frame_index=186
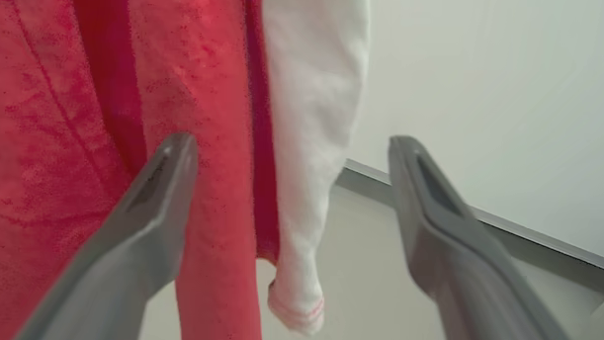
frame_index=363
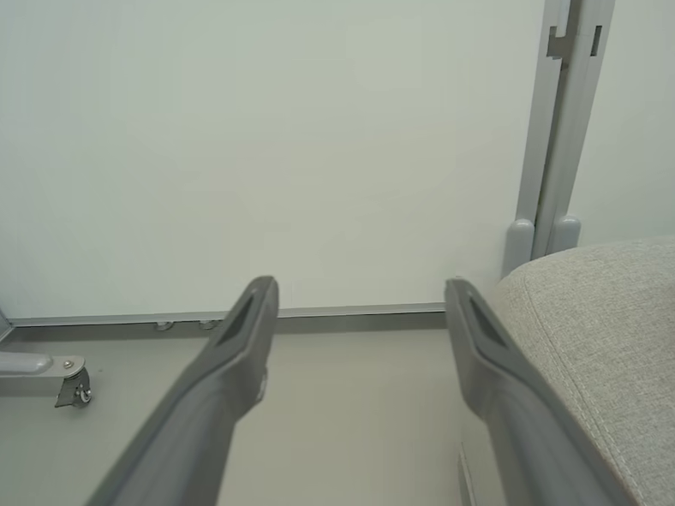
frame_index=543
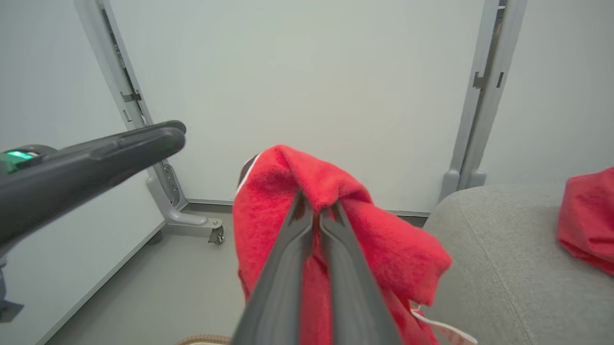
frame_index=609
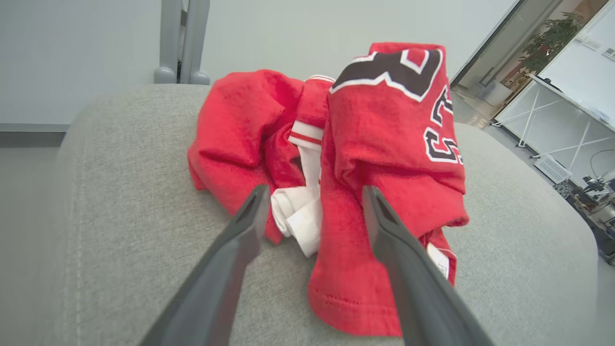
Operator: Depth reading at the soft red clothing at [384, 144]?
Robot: About 12.2 centimeters.
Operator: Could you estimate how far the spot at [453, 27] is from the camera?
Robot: About 75.6 centimeters.
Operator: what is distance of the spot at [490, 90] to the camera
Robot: About 367.5 centimeters.
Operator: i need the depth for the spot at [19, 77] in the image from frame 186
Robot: About 10.9 centimeters.
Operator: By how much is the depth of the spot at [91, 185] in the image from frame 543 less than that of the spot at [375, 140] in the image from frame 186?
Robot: 69.6 centimeters.
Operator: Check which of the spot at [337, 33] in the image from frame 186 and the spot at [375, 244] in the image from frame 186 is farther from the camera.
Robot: The spot at [375, 244] in the image from frame 186.
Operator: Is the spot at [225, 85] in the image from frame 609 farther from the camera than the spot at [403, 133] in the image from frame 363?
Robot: No.
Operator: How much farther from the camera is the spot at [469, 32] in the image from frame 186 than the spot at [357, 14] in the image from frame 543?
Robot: 11.0 centimeters.
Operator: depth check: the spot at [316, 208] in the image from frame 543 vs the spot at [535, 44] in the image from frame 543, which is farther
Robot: The spot at [535, 44] in the image from frame 543.
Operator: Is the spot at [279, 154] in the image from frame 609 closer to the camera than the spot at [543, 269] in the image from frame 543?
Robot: Yes.
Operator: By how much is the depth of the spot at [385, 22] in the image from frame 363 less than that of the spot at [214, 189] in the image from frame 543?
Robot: 37.3 centimeters.
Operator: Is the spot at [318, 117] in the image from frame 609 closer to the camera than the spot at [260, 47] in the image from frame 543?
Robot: Yes.
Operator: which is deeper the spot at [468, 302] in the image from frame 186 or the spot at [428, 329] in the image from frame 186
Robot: The spot at [428, 329] in the image from frame 186.
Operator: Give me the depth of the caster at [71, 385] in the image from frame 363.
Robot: About 68.3 centimeters.
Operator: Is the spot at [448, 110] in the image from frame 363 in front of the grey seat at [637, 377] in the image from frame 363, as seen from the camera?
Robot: No.
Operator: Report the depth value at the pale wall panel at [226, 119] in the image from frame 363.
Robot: About 58.2 centimeters.
